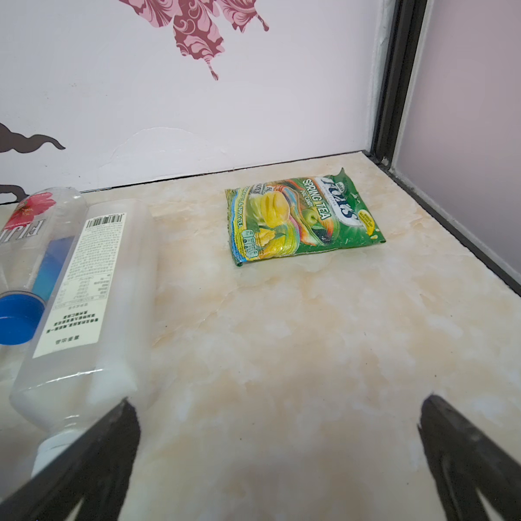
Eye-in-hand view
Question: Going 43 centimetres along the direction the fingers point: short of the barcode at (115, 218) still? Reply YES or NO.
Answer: NO

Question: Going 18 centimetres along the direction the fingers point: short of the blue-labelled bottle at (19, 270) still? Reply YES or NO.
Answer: NO

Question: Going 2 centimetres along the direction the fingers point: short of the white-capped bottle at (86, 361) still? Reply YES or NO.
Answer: YES

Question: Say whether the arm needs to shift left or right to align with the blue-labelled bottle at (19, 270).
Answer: left

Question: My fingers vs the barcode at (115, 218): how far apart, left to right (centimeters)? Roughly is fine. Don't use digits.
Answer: left by fourteen centimetres

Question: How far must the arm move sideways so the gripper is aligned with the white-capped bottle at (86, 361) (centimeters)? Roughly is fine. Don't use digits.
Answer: left by ten centimetres

